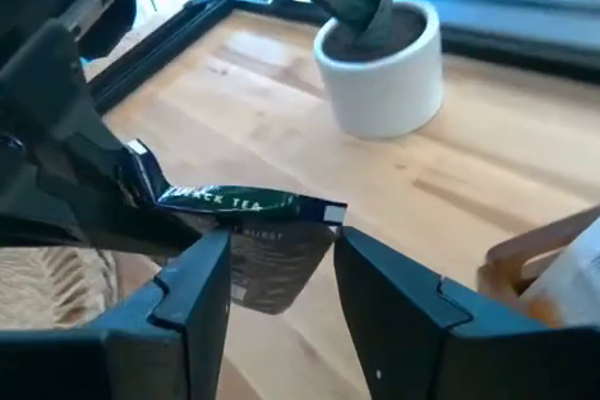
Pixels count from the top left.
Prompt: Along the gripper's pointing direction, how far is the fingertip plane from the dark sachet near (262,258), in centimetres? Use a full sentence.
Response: Only counting the approach direction, the dark sachet near (262,258) is forward of the fingertip plane by 0.8cm.

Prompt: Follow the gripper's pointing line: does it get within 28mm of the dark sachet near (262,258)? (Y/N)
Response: Y.

